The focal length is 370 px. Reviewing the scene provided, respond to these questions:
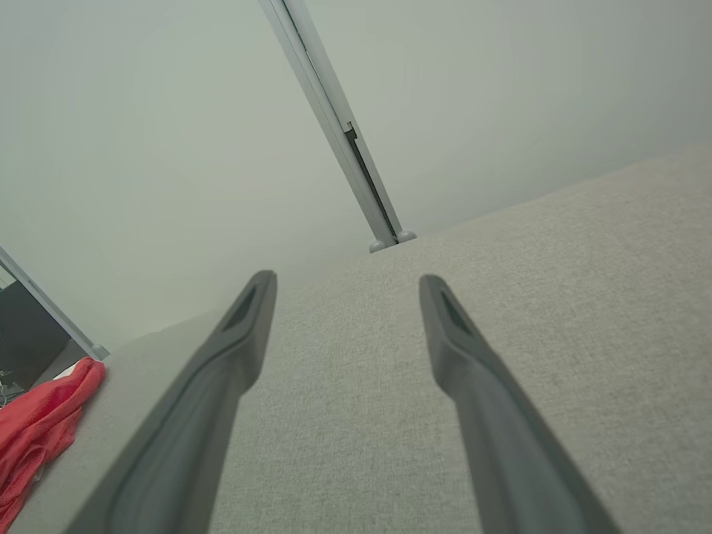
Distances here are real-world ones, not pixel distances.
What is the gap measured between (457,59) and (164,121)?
590mm

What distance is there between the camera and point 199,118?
719 mm

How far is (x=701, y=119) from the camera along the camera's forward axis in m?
0.62

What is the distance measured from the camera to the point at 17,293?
1.98 m

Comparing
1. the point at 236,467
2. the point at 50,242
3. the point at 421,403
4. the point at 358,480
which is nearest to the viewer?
the point at 358,480

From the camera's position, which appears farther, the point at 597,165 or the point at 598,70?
the point at 597,165

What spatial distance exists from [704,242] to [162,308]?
3.654 ft

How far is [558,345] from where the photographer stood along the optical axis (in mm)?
243

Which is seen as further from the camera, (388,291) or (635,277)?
(388,291)

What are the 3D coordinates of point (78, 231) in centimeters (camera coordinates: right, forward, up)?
(-71.9, 90.0, 9.2)

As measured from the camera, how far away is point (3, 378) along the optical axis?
940 mm

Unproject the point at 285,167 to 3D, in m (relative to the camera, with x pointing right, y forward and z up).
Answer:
(-0.151, 0.754, 0.212)

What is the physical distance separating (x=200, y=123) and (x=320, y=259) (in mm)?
387

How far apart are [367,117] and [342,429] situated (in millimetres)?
589

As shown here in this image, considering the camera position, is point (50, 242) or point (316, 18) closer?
point (316, 18)

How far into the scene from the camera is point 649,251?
11.00 inches

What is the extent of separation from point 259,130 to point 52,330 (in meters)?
2.26

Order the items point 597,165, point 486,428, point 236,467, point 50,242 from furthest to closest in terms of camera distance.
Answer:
1. point 50,242
2. point 597,165
3. point 236,467
4. point 486,428

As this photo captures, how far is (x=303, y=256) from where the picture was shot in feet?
2.85

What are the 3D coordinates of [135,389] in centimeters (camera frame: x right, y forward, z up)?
(-28.5, 45.5, -15.8)

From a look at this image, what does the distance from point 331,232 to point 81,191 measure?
0.61 metres

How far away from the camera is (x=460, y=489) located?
19.8cm

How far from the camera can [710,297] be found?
0.23m
